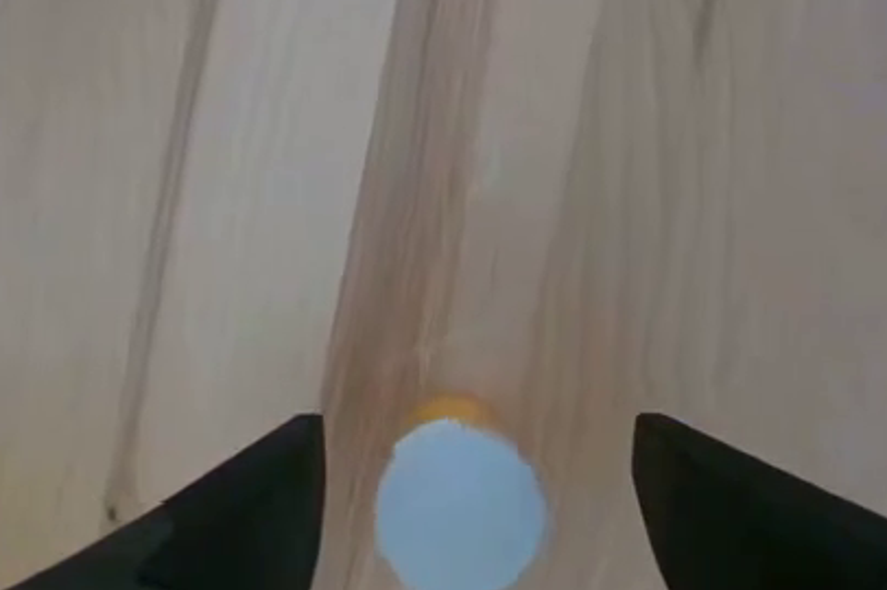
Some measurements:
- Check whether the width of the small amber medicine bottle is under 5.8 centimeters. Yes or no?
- Yes
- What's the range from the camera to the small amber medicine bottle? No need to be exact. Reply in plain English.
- Looks like 11 centimeters.
